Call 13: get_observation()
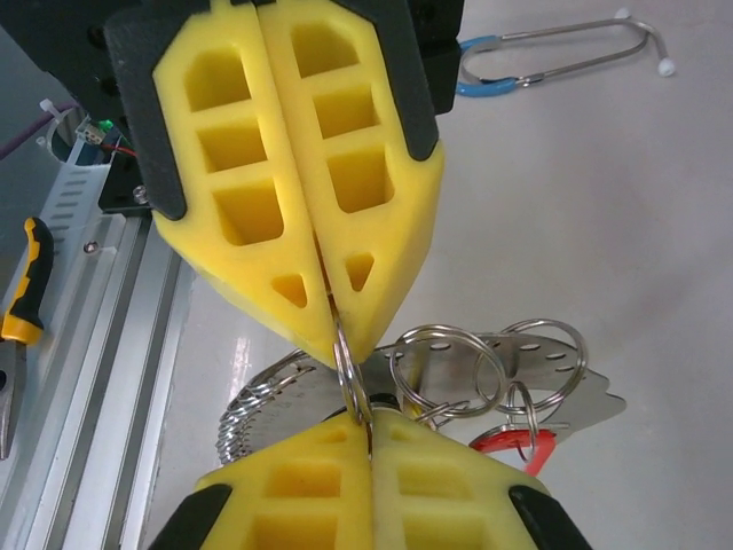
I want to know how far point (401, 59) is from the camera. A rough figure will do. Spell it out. eight centimetres
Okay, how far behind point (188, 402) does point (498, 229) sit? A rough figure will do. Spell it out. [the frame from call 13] four centimetres
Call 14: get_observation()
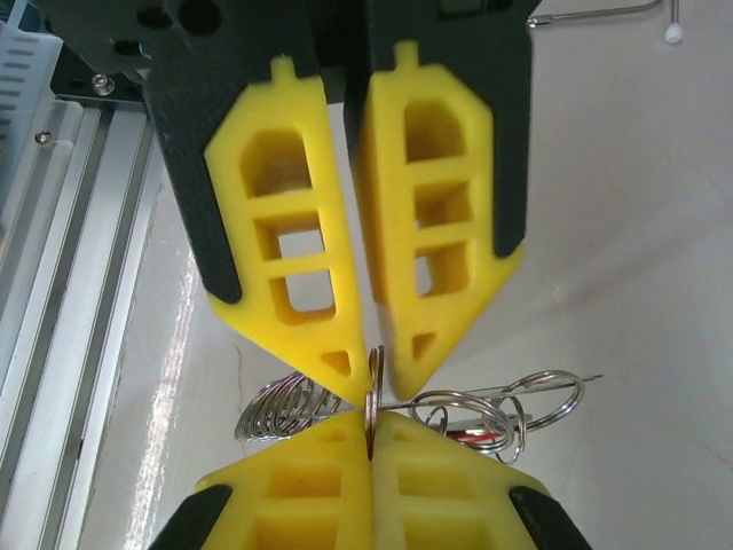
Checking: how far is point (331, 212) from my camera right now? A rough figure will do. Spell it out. eight centimetres
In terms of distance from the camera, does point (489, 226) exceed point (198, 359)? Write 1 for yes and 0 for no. 0
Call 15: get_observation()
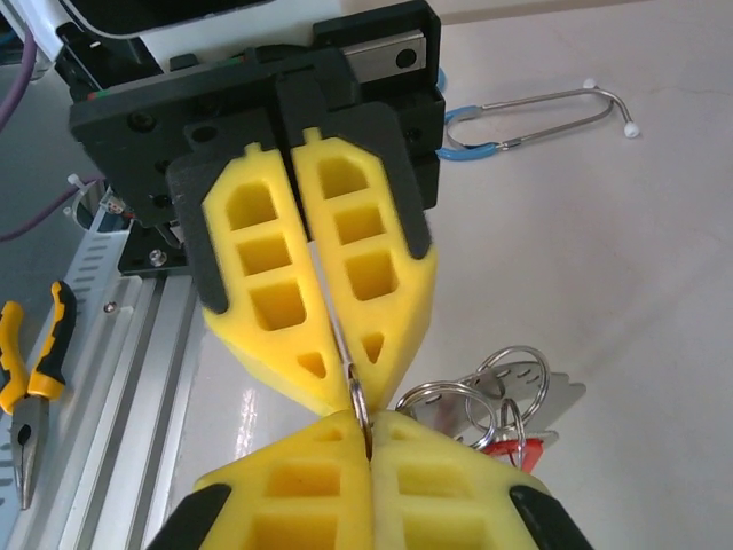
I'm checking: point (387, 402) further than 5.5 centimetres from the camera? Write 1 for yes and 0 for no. 1
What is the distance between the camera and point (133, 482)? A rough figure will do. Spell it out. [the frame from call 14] twenty-three centimetres
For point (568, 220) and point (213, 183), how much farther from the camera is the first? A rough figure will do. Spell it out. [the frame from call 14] twenty-two centimetres
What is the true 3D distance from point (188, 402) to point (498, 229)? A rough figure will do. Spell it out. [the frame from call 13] twenty-two centimetres
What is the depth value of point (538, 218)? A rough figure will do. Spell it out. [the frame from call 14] twenty-nine centimetres
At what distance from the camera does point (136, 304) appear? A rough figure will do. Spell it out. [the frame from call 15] thirty-four centimetres
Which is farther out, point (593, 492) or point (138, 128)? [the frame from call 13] point (593, 492)
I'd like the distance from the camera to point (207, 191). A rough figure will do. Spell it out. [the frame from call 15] ten centimetres
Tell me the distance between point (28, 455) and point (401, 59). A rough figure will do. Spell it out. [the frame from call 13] twenty-nine centimetres
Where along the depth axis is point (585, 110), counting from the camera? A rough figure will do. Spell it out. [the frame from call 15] forty-two centimetres
